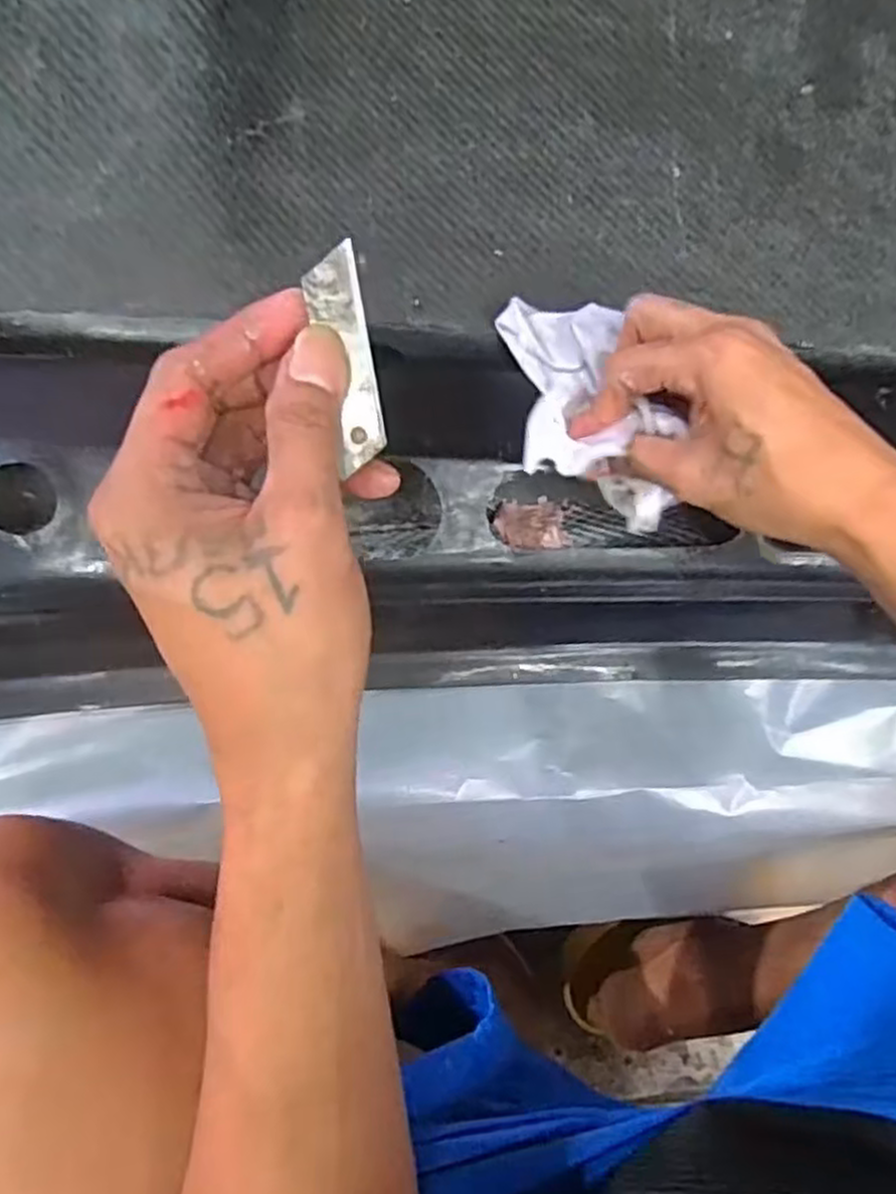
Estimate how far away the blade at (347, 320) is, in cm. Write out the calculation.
Edge pixels: (326, 255), (363, 468)
Actual span ≈ 7.0 cm
Span in pixels = √((363 - 326)² + (468 - 255)²) = 216 px
Focal length ≈ 780 px
Depth = focal length × actual span / span in pixels = 780 × 7.0 / 216 = 25.3 cm
